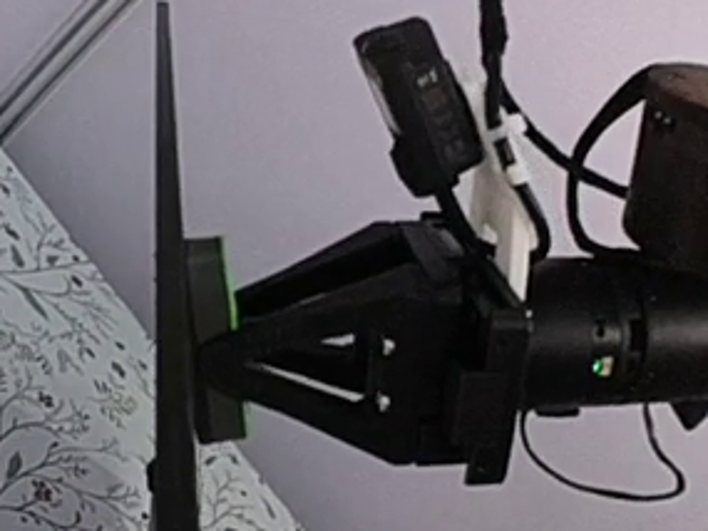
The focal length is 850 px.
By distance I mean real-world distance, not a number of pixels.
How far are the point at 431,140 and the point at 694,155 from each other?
89mm

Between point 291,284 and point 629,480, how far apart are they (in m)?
0.555

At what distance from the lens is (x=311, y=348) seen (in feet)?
0.953

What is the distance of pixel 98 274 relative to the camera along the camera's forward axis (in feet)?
2.527

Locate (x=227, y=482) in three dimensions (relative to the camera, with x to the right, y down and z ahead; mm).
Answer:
(-102, 180, 680)

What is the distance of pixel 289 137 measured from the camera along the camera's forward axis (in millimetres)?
803

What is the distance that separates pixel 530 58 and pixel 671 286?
0.512 metres

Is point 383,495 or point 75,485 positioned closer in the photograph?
point 75,485

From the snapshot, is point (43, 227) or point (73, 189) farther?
point (73, 189)

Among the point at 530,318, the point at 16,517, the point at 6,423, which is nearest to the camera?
the point at 530,318

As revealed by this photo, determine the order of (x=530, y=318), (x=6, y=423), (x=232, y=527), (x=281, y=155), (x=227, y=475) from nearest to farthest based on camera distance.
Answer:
(x=530, y=318) → (x=6, y=423) → (x=232, y=527) → (x=227, y=475) → (x=281, y=155)

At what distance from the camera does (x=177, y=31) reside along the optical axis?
82.5cm

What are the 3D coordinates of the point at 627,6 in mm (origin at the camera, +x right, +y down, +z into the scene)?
(263, -240, 750)

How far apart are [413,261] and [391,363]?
3.8cm

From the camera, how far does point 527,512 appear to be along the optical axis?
76.1 cm

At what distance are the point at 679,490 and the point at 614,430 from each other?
3.40 inches

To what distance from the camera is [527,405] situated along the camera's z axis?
0.294 meters

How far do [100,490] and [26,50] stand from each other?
0.501m

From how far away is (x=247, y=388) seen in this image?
278 mm

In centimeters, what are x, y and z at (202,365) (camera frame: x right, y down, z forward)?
(-4.9, 3.3, 27.3)

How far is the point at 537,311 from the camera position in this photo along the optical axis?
283 millimetres

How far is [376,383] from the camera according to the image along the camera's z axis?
27.4cm

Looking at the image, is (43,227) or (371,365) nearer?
(371,365)
